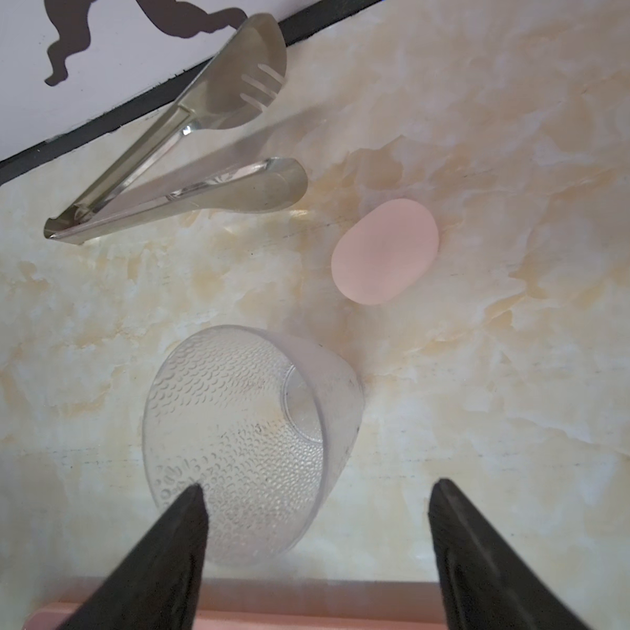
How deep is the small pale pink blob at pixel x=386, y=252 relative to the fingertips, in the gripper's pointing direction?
11.1 centimeters.
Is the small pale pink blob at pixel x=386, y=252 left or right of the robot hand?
Right.
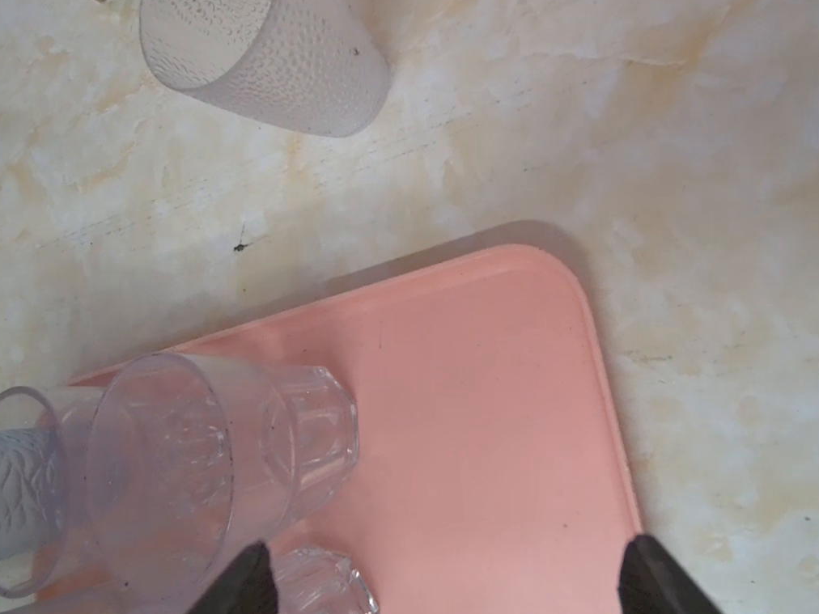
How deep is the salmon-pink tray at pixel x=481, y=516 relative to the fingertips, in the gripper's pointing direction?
10.6 centimeters.
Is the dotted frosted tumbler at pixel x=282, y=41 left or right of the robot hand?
Left.
